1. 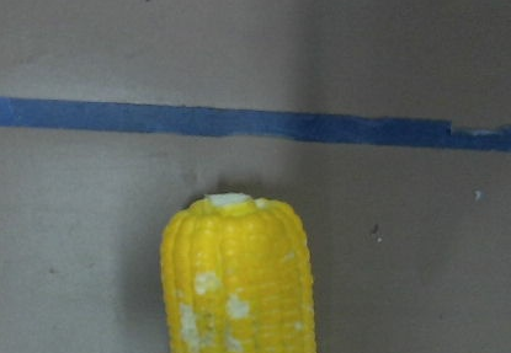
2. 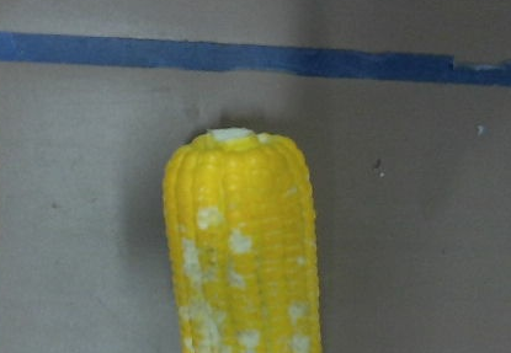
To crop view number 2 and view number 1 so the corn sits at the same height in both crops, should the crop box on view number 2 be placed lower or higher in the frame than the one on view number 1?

Higher

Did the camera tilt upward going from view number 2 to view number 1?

Yes

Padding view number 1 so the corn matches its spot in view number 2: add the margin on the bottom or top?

Bottom

